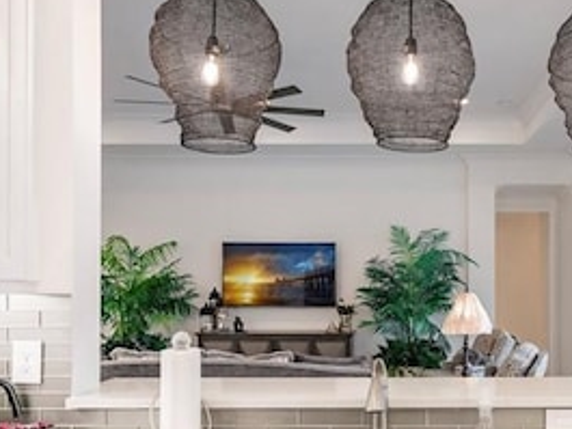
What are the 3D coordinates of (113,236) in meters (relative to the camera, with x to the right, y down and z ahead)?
(-1.74, 0.26, 7.64)

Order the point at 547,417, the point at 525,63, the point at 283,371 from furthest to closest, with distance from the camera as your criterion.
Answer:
the point at 525,63 > the point at 283,371 > the point at 547,417

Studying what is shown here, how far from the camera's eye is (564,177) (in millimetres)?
7028

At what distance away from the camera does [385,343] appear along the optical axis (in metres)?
7.05

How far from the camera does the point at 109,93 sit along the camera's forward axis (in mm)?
6324

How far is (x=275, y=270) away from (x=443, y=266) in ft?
5.79

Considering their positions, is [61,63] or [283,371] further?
[283,371]

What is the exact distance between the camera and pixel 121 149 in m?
7.47

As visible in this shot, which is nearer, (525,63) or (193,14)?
(193,14)

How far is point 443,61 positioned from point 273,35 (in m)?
0.50

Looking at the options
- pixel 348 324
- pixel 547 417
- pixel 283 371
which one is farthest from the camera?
pixel 348 324

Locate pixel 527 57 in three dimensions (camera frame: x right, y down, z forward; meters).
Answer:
(1.77, -1.15, 4.95)

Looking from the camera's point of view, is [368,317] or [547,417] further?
[368,317]

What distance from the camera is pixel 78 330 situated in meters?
2.11

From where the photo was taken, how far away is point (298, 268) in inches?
287

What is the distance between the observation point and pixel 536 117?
234 inches

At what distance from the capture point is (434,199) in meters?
7.28

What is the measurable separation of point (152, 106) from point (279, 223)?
1.72 metres

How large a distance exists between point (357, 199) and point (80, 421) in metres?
5.54

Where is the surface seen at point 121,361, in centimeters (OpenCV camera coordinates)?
(-81, 76, 365)

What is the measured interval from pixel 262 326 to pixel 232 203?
53.0 inches

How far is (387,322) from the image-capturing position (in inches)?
271

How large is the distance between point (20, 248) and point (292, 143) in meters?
5.08
